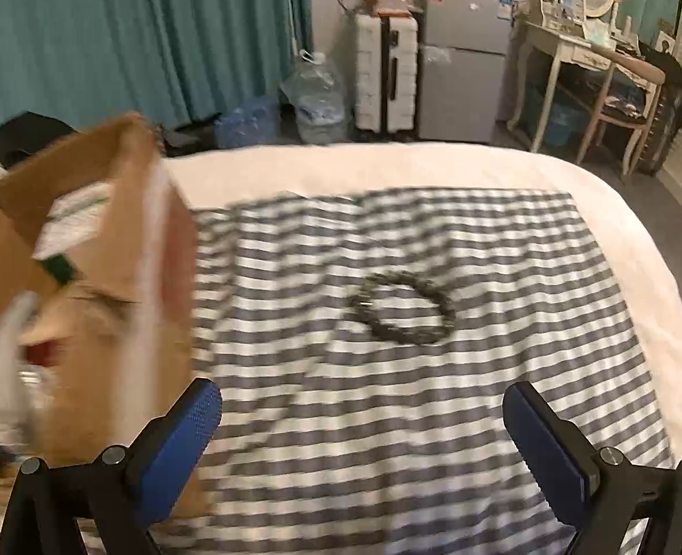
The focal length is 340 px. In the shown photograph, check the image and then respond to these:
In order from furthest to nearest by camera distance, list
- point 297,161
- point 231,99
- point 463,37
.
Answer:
1. point 231,99
2. point 463,37
3. point 297,161

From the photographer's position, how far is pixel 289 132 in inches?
65.37

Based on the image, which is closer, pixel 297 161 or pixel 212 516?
pixel 212 516

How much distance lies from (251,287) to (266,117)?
4.904ft

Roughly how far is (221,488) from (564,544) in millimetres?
239

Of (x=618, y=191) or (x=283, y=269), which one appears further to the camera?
(x=618, y=191)

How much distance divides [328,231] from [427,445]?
0.653 feet

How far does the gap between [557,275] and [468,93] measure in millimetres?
1416

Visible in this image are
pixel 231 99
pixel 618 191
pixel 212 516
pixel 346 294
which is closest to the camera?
pixel 212 516

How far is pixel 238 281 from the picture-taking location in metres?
0.280

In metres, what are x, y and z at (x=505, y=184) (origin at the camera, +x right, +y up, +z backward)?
(0.187, 0.109, -0.355)

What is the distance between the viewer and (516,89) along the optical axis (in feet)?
5.101

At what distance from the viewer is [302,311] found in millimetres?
270

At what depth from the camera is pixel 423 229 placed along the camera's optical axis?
30.9 cm

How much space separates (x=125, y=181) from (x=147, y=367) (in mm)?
105

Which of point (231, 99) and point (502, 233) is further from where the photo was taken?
point (231, 99)

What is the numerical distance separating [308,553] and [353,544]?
2.9cm

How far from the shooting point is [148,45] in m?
1.370

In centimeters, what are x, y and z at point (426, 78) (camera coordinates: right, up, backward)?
(36.2, 87.9, -130.5)

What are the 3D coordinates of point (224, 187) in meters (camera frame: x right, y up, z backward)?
(-0.137, 0.105, -0.379)

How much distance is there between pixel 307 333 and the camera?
25.8cm

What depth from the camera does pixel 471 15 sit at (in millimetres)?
1066

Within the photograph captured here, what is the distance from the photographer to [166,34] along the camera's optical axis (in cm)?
140.9
